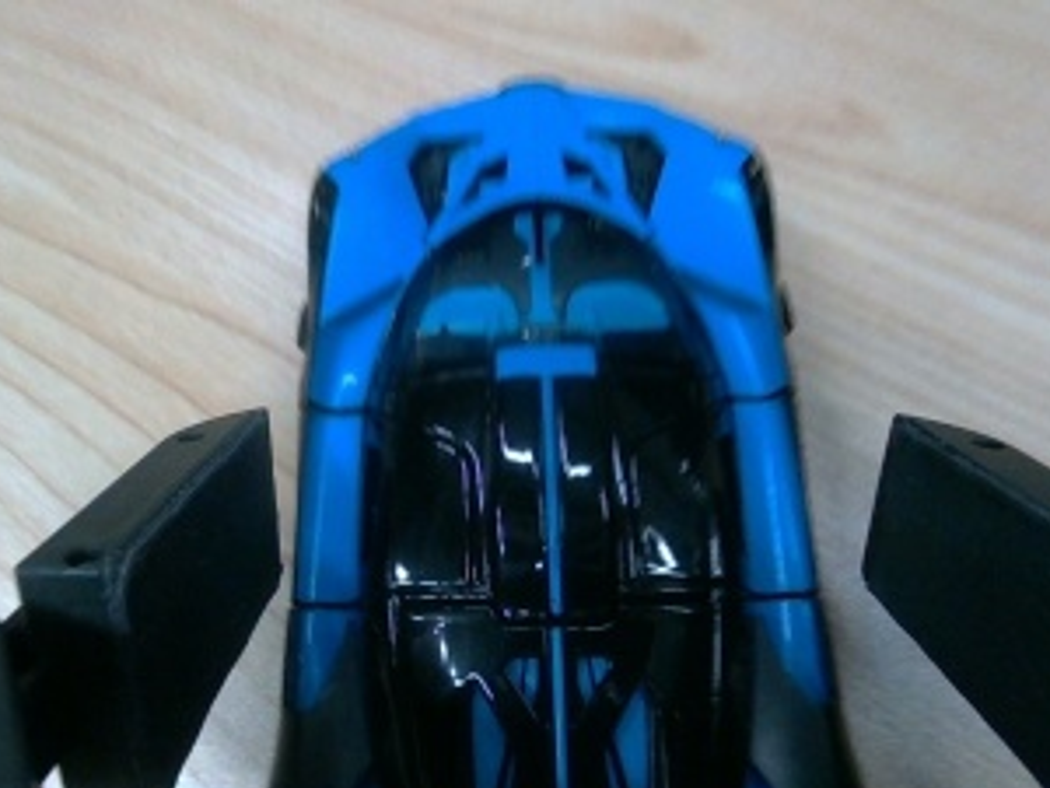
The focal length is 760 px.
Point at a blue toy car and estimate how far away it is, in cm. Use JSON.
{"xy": [561, 674], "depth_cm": 7.6}
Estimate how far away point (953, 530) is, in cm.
7.7
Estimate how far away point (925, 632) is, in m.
0.082
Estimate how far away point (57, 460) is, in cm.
12.5
